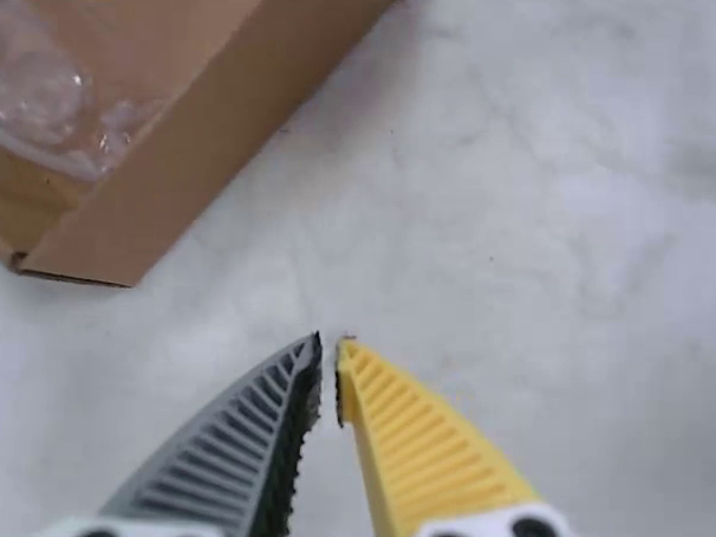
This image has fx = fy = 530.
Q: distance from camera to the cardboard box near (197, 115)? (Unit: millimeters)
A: 145
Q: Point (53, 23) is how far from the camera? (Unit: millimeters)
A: 210
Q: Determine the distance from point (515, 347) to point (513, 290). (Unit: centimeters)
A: 1.7
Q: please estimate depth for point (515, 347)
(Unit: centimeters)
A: 15.9
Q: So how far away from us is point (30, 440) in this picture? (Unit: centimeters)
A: 18.2
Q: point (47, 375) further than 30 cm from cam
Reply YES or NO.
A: NO
